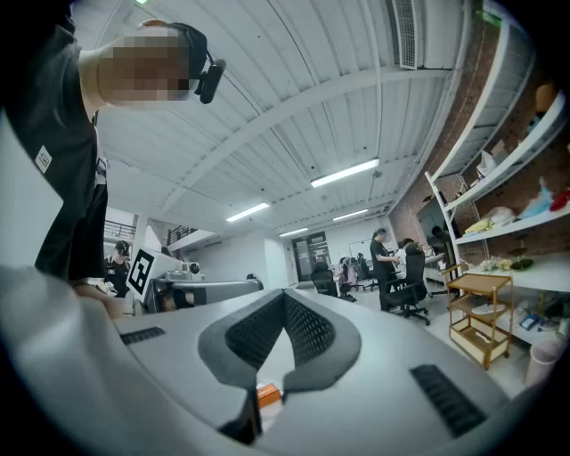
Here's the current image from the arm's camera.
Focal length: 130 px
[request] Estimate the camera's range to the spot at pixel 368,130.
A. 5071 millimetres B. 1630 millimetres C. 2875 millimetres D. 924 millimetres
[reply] B
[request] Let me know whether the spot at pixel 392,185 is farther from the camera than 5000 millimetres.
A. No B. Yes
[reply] A
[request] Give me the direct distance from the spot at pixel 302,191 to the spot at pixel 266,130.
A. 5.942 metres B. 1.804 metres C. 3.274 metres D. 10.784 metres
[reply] B
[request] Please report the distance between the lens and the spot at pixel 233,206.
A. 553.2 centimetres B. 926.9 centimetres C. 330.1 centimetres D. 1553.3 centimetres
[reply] C
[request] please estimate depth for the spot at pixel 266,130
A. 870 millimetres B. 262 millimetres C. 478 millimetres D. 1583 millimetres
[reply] D
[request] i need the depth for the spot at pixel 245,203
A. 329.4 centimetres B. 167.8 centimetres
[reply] A
